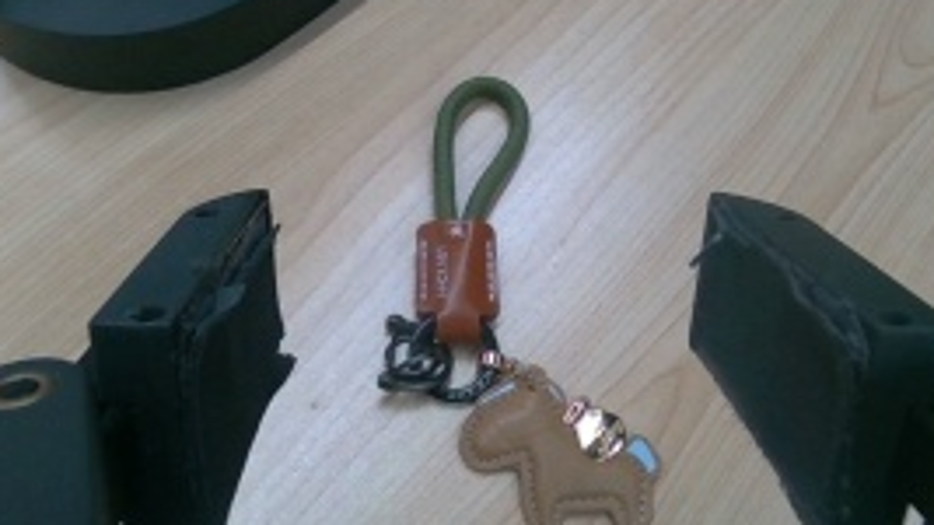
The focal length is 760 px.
**Check this for me: is the brown leather tag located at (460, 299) narrower than 0.9cm? Answer yes or no.**
no

**With respect to the image's vertical axis, is the brown leather tag displaced down or up from the small brown charm?**
up

